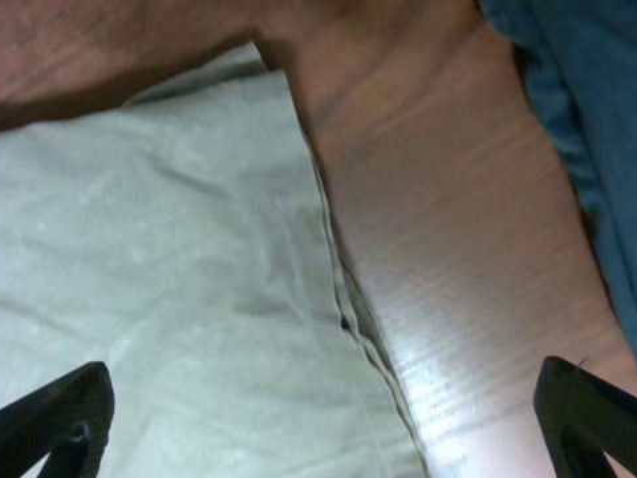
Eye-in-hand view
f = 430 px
How far away along the pointing direction is the navy garment at (635, 64) from the gripper fingertips (inches)? Answer: The remaining forward travel before the fingers are even with the navy garment at (635, 64) is 4.5 inches.
What lateral and vertical jog brings the TCP onto the line toward the navy garment at (635, 64) (inches)? Answer: For the TCP to aim directly at the navy garment at (635, 64), the required in-plane correction is 5.0 inches right and 2.5 inches up.
